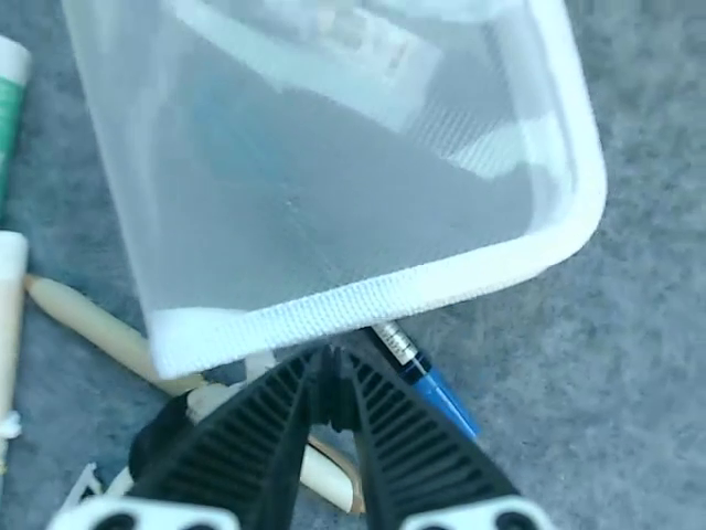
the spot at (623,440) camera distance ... 0.153 m.
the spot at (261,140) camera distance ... 0.161 m.
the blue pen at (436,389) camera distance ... 0.153 m.
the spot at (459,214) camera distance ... 0.155 m.
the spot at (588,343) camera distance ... 0.153 m.
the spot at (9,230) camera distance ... 0.170 m.
